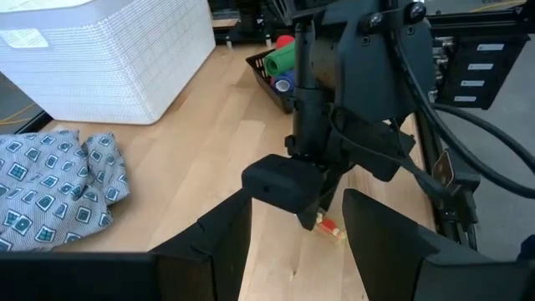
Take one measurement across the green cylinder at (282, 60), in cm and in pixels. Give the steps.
Real size ≈ 3.9 cm
Edges: (276, 50), (287, 70)
Apparent size = sqrt((287 - 276)^2 + (70 - 50)^2) = 23 px
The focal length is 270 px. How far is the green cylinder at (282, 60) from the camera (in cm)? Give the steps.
Depth = focal length * real size / apparent size = 270 * 3.9 / 23 = 45.8 cm
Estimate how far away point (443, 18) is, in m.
0.589
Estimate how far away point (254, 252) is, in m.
0.309
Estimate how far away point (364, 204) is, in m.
0.089
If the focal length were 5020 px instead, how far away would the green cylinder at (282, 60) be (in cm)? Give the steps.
Depth = focal length * real size / apparent size = 5020 * 3.9 / 23 = 851.2 cm
